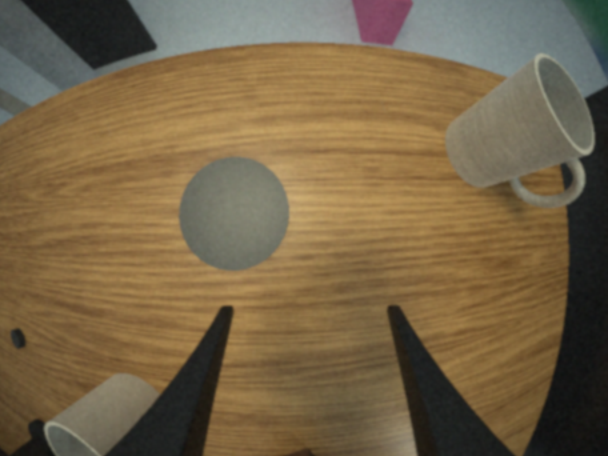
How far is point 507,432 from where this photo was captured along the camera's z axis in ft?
0.62

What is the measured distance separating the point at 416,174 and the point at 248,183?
13.5 centimetres

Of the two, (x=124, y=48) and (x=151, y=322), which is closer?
(x=151, y=322)

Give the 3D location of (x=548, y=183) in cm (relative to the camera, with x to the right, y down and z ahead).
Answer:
(28.7, -4.9, 20.5)

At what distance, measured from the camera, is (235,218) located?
0.18 m

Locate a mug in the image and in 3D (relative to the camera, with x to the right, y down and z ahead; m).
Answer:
(524, 132), at (0.135, -0.057, 0.111)

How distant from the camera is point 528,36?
1.24 metres

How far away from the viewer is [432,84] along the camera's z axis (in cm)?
20.3

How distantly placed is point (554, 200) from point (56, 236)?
45.3cm

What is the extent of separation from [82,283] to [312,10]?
5.418 feet

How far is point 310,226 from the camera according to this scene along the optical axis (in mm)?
191

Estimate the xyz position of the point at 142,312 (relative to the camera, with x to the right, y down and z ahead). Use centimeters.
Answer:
(-13.6, 7.2, 18.2)

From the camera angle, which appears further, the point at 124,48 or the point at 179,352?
the point at 124,48

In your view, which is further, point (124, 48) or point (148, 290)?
point (124, 48)

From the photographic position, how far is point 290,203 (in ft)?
0.63

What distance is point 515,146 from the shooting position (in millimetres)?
124

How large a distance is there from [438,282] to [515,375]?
0.586ft

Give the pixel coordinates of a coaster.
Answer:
(234,214)

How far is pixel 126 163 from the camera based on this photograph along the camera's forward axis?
0.615 feet
